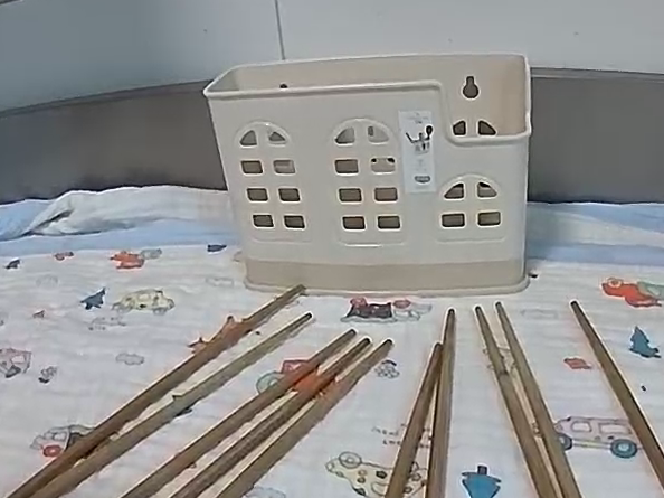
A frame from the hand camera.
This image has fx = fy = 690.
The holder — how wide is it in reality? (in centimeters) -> 18.9 cm
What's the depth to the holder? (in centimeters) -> 40.4 cm
